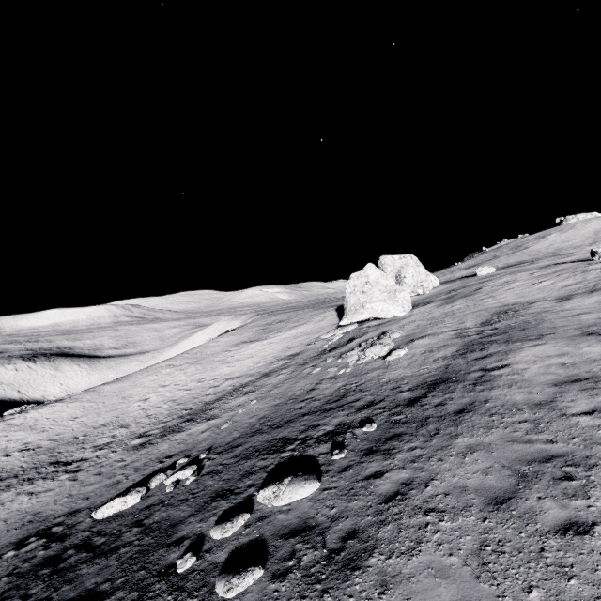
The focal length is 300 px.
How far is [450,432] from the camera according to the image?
8867 millimetres

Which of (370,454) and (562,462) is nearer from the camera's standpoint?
(562,462)

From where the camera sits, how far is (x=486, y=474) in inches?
268

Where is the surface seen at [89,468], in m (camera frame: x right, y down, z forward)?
(-14.35, 11.41, 20.45)

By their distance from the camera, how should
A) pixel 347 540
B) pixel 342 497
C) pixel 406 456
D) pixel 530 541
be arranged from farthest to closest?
1. pixel 406 456
2. pixel 342 497
3. pixel 347 540
4. pixel 530 541

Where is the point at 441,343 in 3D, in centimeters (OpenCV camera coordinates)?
(798, 241, 1697)

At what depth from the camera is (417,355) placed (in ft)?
53.7

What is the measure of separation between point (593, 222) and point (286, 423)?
8675 cm

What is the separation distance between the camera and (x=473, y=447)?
25.8 ft

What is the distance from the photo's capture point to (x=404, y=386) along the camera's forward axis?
44.2 ft

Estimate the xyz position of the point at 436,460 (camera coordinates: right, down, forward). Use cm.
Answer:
(355, 418, 785)

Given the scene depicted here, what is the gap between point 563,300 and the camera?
1841 cm

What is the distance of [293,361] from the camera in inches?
1112

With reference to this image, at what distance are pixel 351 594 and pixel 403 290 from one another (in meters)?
27.9

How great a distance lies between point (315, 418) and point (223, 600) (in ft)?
26.7

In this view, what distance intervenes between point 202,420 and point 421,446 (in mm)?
17764

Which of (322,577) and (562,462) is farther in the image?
(562,462)

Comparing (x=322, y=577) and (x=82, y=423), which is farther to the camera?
(x=82, y=423)

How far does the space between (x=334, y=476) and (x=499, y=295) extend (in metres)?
22.5

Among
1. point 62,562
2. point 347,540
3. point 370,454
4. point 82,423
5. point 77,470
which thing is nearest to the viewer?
point 347,540

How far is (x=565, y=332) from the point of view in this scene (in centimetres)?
1312

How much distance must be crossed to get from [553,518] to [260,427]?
495 inches

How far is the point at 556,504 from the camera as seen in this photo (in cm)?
555
